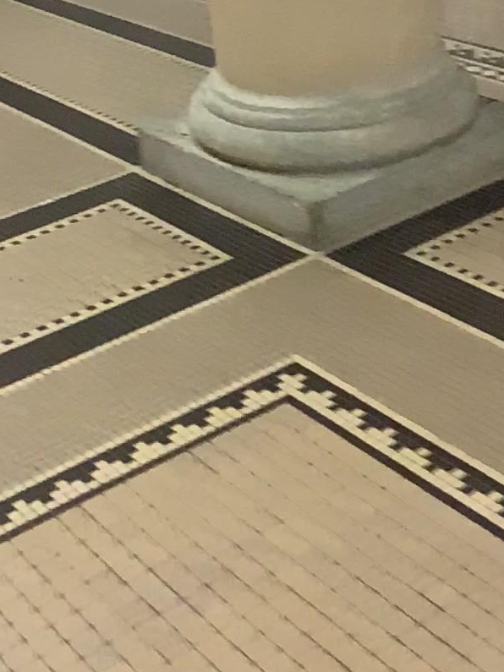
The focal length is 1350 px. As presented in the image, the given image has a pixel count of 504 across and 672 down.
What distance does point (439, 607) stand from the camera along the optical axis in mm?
1968

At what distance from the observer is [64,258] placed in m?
3.05

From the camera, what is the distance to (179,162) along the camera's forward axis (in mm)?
3439

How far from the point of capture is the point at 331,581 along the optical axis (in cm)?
204

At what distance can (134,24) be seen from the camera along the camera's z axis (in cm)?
458

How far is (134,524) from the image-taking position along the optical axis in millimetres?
2189

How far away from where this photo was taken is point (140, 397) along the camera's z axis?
98.8 inches

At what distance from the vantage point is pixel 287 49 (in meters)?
3.02

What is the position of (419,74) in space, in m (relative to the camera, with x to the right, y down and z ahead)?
(0.40, -0.63, 3.22)

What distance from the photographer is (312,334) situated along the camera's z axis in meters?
2.66
